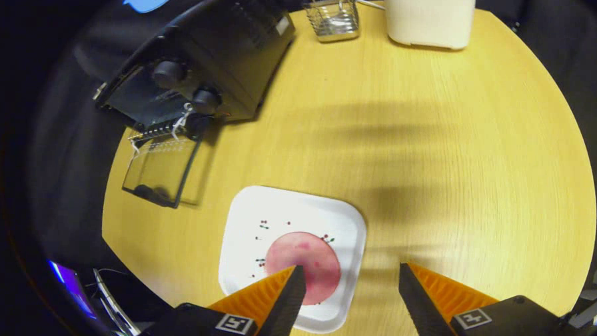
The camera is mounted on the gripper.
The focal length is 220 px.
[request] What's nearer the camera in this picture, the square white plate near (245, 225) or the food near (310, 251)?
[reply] The food
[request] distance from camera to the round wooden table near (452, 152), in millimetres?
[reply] Approx. 179 millimetres
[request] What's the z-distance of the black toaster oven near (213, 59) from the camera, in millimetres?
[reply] Approx. 195 millimetres
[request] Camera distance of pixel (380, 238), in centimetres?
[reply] Approx. 18.7 centimetres
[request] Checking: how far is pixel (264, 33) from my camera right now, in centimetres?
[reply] Approx. 26.2 centimetres
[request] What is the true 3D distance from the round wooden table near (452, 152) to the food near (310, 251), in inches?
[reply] Approx. 7.4 inches
